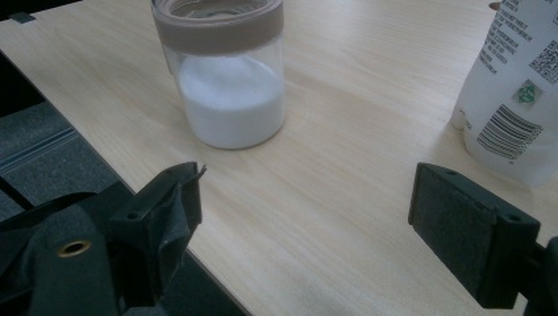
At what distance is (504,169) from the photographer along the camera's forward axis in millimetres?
184

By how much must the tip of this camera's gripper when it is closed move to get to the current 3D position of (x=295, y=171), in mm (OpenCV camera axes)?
(3, 3, 87)

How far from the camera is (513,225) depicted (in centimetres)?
6.1

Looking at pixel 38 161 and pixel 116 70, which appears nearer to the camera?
pixel 116 70

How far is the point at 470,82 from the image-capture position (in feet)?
0.651

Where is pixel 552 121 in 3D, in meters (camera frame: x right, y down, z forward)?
(0.144, -0.019, 0.150)

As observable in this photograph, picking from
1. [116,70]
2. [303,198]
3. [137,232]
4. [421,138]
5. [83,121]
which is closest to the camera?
[137,232]

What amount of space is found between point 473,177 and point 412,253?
0.077 m

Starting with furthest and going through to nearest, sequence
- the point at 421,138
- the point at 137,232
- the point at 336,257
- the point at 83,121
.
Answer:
the point at 83,121, the point at 421,138, the point at 336,257, the point at 137,232

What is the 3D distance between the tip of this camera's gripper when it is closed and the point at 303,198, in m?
0.074

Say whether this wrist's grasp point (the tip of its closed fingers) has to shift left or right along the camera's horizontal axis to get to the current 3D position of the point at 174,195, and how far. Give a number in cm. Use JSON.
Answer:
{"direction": "left", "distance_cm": 3.8}

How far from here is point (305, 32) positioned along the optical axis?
359 mm

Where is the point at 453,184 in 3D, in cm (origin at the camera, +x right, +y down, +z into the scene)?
(4.7, 0.7, 7.7)

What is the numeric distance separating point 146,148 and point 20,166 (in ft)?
4.172

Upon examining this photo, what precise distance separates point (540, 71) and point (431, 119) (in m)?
0.084

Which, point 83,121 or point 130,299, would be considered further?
point 83,121

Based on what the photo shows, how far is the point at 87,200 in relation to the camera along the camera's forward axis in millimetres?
325

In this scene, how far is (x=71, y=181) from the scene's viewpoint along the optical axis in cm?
105.0

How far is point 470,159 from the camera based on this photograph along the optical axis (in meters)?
0.199

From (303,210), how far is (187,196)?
0.102 m

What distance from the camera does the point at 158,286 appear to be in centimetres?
6.9

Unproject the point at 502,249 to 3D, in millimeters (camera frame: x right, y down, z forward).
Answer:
(50, 20, 63)

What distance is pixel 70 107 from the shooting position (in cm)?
26.8

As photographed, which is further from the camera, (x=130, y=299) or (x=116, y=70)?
(x=116, y=70)

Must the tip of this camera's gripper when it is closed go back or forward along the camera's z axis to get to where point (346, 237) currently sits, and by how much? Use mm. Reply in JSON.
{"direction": "forward", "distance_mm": 50}

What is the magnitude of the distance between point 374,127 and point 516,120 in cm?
8.9

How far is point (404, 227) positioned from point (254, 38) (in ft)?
0.450
